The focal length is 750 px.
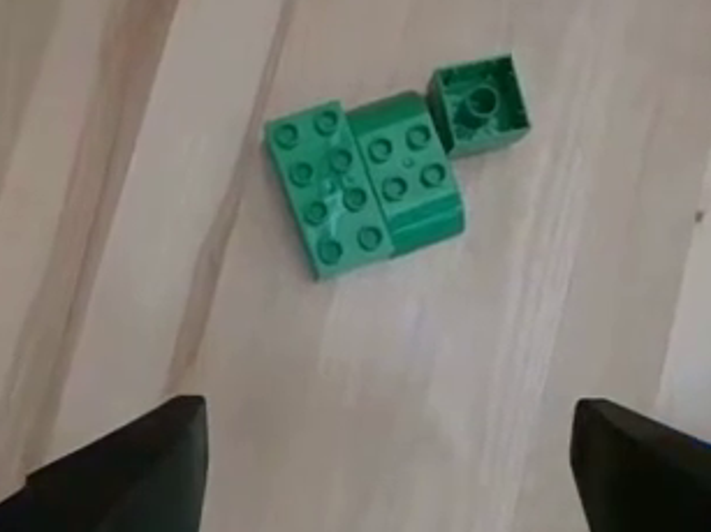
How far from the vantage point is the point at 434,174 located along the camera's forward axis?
29.6 cm

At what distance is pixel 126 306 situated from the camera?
300 mm

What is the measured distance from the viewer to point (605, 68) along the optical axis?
0.329 meters

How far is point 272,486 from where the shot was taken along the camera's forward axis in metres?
0.297

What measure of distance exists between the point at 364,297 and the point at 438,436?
6.5 cm

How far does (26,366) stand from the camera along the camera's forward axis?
0.293m

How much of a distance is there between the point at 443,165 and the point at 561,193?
6.0cm

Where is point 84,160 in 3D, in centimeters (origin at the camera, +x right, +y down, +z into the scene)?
(-11.2, -4.3, 30.5)

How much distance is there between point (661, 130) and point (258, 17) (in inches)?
7.06

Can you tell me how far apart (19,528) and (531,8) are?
317 millimetres

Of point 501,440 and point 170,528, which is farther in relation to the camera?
point 501,440

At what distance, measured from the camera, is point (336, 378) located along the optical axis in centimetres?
30.4

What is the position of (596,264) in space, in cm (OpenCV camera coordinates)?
(10.1, 0.0, 31.9)

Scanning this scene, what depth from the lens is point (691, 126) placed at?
1.080 ft

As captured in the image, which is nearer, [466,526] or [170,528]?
[170,528]

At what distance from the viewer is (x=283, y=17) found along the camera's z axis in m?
0.319

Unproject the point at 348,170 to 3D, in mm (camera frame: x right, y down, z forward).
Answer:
(-3, -37, 290)

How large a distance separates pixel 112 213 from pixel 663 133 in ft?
0.775

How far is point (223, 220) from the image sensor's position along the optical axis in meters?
0.307
